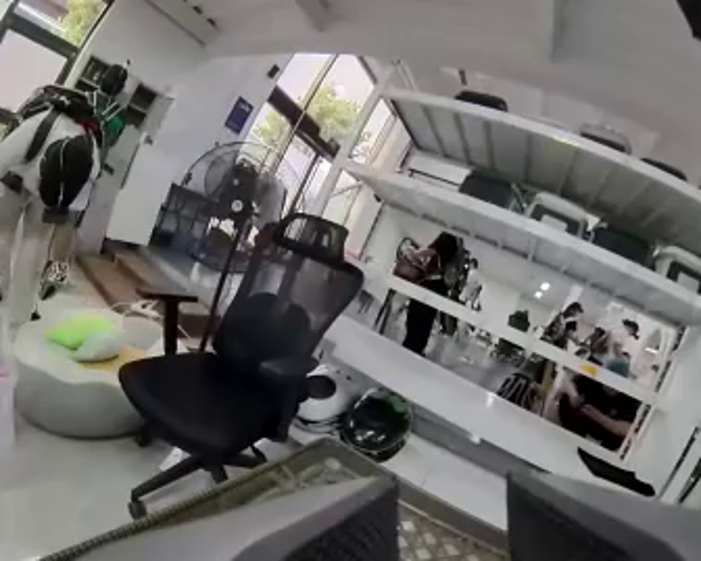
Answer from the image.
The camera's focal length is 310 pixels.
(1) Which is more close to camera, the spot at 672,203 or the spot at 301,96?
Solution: the spot at 672,203
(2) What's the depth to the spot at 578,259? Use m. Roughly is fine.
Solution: 1.1 m
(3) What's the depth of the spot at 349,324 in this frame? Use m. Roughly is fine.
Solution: 1.9 m
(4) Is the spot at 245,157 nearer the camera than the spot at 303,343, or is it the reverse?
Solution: the spot at 303,343
